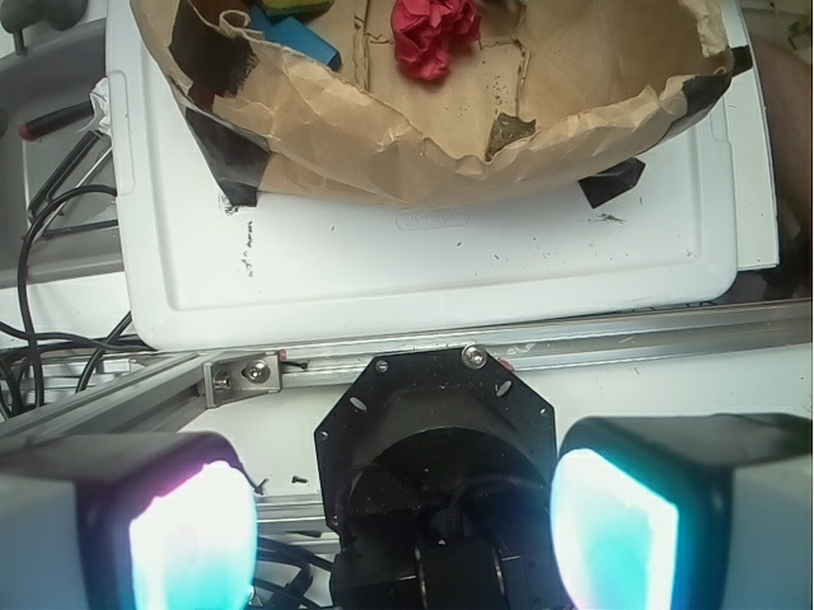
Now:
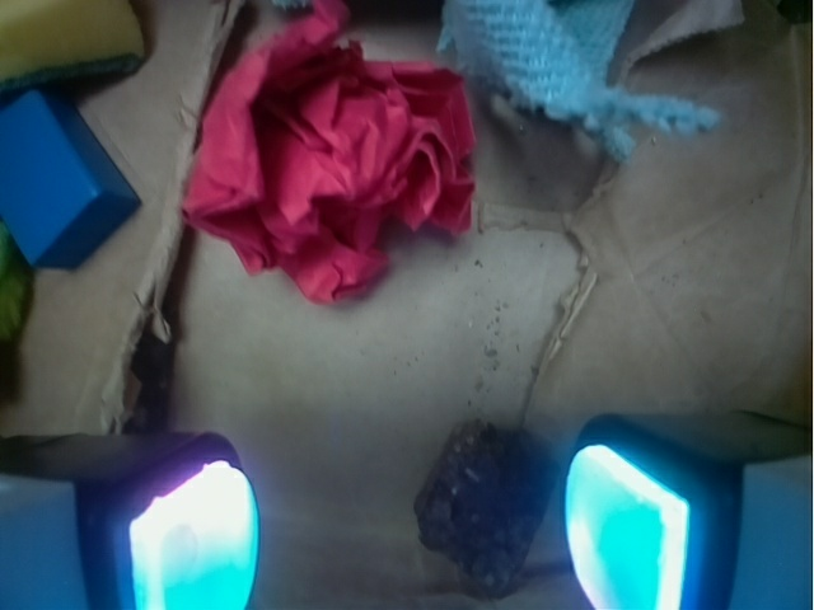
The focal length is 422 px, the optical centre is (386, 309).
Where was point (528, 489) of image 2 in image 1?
[524, 125]
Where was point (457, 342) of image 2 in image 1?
[482, 94]
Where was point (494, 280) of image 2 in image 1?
[491, 67]
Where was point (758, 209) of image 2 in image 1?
[583, 18]
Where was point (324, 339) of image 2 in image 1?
[429, 105]
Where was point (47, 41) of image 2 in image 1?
out of view
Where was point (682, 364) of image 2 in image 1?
[571, 82]
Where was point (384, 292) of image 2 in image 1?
[449, 81]
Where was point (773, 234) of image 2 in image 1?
[592, 26]
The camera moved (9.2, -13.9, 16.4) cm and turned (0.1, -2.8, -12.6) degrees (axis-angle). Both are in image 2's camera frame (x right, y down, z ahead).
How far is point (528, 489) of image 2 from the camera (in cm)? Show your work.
Same point in image 1: (524, 125)
Lens distortion: small
With the camera's turn undone = (524, 125) rotated by (-0.1, 2.8, 12.6) degrees = (585, 160)
Disparity in y = 160 - 489 = -329 px
Pixels from centre = 160 - 309 = -149 px
Depth = (focal length · move down - pixels from centre · move ahead) / disparity = (422 · (-13.9) - (-149) · 16.4) / (-329) = (-5865.8 - (-2443.6)) / (-329) = -3422.2 / (-329) = 10.4 cm
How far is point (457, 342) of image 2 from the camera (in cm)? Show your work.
Same point in image 1: (482, 94)
Lens distortion: small
With the camera's turn undone = (482, 94) rotated by (-0.1, 2.8, 12.6) degrees = (549, 120)
Disparity in y = 120 - 342 = -222 px
Pixels from centre = 120 - 309 = -189 px
Depth = (focal length · move down - pixels from centre · move ahead) / disparity = (422 · (-13.9) - (-189) · 16.4) / (-222) = (-5865.8 - (-3099.6)) / (-222) = -2766.2 / (-222) = 12.5 cm
